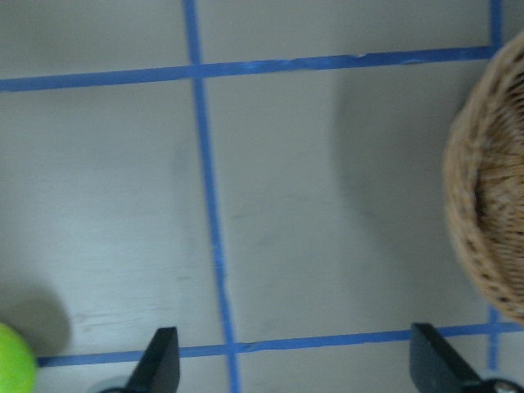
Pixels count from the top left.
### What lateral correction lines the TCP up with the green apple? Use millimeters.
left: 208 mm

### Compute the depth of the green apple in camera coordinates. Use millimeters.
around 301 mm

### In its own camera frame, must the tool tip rise or drop to point straight at the green apple?
down

